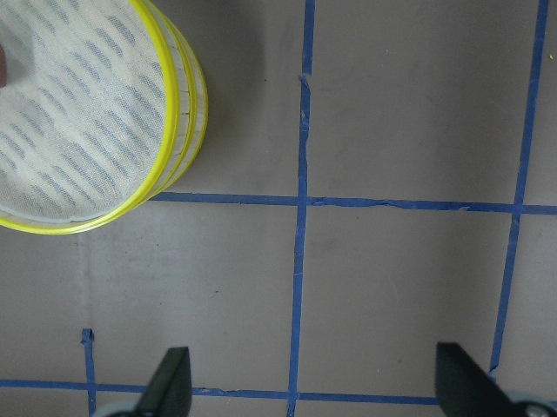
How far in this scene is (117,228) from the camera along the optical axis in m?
0.456

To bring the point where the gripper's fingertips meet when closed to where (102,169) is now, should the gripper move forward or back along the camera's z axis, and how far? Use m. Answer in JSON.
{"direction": "forward", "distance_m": 0.194}

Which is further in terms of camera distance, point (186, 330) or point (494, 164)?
point (186, 330)

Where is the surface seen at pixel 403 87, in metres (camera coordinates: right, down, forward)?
(0.128, -0.127, 0.422)

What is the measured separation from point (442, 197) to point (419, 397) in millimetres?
244

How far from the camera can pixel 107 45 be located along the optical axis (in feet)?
1.097

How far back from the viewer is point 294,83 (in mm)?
424

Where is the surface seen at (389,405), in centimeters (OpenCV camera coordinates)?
(13.2, 23.9, 48.9)

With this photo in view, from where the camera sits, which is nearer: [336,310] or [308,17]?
[308,17]

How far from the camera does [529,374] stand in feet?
1.570

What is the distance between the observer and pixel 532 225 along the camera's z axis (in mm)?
446

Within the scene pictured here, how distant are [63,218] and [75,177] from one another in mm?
37

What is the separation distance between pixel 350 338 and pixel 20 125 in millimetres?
401

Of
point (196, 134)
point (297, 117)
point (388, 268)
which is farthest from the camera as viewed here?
point (388, 268)

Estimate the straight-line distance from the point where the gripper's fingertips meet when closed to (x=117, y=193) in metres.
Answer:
0.259

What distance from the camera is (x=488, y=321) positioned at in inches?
18.40

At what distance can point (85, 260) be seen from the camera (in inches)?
18.24

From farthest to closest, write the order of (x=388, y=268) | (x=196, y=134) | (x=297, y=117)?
(x=388, y=268)
(x=297, y=117)
(x=196, y=134)

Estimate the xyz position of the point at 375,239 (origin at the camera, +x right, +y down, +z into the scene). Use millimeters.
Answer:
(106, 34, 453)

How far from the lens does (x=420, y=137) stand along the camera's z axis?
431mm

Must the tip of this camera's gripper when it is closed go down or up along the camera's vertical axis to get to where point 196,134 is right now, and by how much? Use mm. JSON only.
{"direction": "up", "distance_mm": 130}

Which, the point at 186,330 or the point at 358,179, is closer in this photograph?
the point at 358,179

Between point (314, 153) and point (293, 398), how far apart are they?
0.296 metres

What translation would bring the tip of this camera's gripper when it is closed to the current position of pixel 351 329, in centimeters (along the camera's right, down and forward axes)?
(7.1, 8.4, 31.2)

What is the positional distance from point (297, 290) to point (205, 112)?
22.1 centimetres

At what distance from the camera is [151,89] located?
340mm

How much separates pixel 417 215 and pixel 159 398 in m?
0.385
